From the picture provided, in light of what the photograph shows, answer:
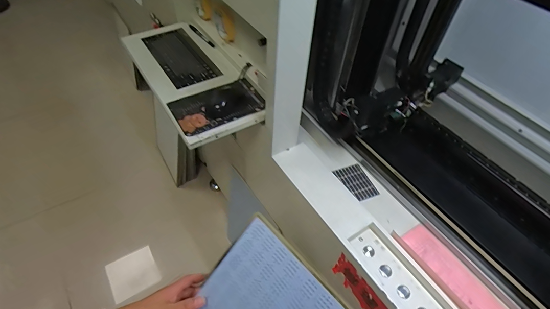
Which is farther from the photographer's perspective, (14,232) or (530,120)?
(14,232)

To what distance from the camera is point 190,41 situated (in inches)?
34.77

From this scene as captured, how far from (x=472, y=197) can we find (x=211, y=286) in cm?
62.3

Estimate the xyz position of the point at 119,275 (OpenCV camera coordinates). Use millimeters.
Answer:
(-815, 639, 1632)

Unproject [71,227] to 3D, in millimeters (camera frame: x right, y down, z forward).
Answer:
(-1015, 364, 1565)

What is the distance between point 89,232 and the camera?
160.6 cm

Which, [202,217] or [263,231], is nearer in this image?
[263,231]

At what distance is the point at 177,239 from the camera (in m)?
1.747

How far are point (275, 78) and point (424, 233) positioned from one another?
0.511 m

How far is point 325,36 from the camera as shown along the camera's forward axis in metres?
0.717

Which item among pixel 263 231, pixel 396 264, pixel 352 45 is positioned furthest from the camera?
pixel 352 45

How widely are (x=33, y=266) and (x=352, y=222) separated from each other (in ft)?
5.165

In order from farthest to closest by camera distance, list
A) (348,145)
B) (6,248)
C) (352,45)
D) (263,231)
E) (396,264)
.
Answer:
(6,248) > (348,145) > (352,45) > (396,264) > (263,231)

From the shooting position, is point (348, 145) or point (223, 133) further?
point (348, 145)

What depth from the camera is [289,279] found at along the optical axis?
1.379 ft

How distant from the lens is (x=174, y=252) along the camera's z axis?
1.724 meters

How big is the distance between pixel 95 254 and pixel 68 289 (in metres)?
0.187

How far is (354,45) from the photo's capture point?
0.796m

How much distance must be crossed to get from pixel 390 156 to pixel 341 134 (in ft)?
0.478

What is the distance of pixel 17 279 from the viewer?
1463 millimetres

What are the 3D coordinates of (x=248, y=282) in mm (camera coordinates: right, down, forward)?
(-39, 191, 452)

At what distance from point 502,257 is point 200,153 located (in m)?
1.152

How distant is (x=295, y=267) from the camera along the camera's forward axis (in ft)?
1.386
